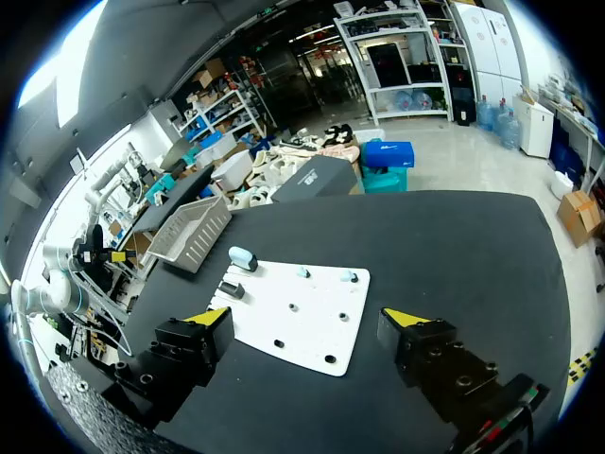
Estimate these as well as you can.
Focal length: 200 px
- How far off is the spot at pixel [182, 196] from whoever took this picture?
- 1.22 m
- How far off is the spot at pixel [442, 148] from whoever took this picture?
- 1.62 m
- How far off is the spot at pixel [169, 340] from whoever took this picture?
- 0.06 m
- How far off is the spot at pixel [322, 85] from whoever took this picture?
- 3.15 m
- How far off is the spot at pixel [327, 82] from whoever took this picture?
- 3.06 m
